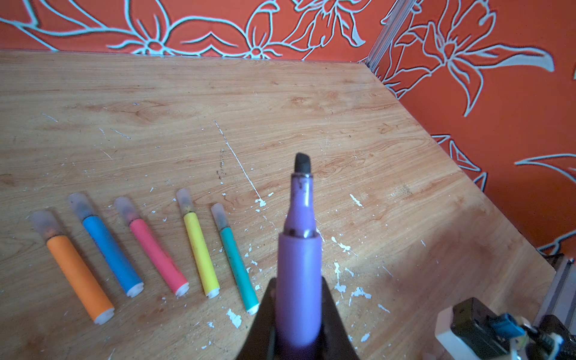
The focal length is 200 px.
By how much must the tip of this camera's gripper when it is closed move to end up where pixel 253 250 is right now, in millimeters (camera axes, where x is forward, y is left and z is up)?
(179, 53, -47)

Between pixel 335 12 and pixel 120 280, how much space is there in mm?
700

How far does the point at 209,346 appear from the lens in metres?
0.21

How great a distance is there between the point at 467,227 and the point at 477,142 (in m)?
0.28

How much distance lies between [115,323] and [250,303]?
129 millimetres

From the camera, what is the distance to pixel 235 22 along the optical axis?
47.2 cm

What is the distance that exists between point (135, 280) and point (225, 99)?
1.046 ft

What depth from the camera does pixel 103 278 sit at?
8.32 inches

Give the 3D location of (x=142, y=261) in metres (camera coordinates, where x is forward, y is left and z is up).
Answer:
(0.229, 0.171, -0.094)

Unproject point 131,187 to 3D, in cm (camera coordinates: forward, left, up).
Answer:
(26.9, 21.5, -1.8)

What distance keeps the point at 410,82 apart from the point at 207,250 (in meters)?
0.76

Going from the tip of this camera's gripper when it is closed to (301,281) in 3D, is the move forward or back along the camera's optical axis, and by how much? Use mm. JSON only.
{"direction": "back", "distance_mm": 33}

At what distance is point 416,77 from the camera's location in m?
0.66

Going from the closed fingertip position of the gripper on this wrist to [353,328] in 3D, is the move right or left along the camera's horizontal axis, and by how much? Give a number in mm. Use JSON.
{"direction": "right", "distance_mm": 78}

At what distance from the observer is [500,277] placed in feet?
1.23

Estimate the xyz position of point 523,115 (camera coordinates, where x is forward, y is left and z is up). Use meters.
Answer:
(0.484, -0.553, 0.130)

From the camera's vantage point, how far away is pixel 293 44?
1.903ft

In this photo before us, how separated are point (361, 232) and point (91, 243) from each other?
35.7 centimetres

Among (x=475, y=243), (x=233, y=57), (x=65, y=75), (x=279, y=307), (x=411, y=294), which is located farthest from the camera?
(x=233, y=57)

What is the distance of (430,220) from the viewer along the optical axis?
401mm

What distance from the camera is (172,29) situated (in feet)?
1.40

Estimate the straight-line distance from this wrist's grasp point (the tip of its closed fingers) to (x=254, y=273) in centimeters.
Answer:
18.5

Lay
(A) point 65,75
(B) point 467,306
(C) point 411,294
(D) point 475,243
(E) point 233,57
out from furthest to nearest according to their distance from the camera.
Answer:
(E) point 233,57, (D) point 475,243, (A) point 65,75, (C) point 411,294, (B) point 467,306

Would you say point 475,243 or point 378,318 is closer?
point 378,318

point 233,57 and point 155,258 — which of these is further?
point 233,57

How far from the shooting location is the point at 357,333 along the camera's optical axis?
0.26 meters

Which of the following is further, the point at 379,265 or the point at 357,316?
the point at 379,265
